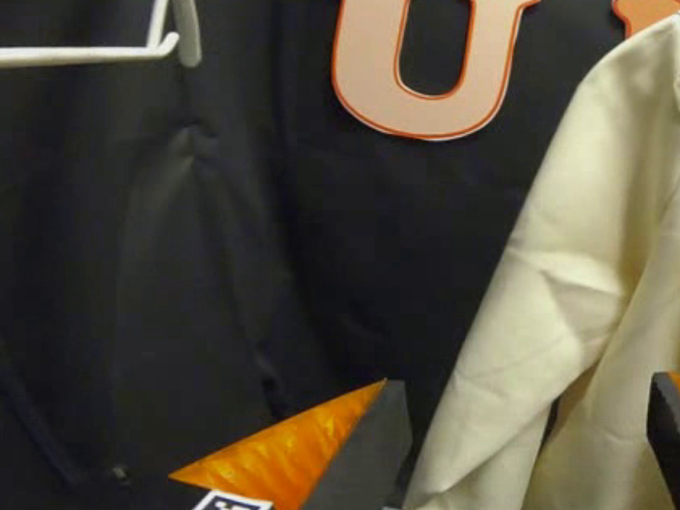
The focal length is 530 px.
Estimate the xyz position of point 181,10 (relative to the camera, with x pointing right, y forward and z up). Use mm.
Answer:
(-114, 289, 163)

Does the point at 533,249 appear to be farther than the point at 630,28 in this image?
No

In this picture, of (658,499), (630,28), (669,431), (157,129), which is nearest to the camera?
(669,431)

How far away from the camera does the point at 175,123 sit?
79.5 centimetres

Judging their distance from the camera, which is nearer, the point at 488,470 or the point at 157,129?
the point at 488,470

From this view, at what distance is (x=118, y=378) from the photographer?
0.745 m

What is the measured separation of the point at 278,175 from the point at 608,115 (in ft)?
2.335

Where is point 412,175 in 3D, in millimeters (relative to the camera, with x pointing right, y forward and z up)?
(116, 817, 145)

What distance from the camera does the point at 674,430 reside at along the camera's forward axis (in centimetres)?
10.3

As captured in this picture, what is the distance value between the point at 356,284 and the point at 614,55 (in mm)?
719

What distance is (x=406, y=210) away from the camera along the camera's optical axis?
845 mm

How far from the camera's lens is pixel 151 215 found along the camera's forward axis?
2.572 ft

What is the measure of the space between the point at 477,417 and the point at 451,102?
1.897 feet

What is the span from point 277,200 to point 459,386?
680 mm

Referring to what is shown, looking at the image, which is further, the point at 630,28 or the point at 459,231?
the point at 459,231

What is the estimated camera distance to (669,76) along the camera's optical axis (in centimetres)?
22.8

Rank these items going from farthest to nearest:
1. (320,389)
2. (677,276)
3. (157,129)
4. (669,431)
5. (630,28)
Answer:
(320,389) → (157,129) → (630,28) → (677,276) → (669,431)

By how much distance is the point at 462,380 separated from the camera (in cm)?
32.5

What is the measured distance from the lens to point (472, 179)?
2.614 ft

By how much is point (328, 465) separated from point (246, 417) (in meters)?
0.962

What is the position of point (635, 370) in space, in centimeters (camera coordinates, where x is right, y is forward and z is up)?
(17.5, 28.1, -9.2)

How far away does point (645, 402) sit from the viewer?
0.279 m

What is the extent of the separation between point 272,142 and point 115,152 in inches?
11.52
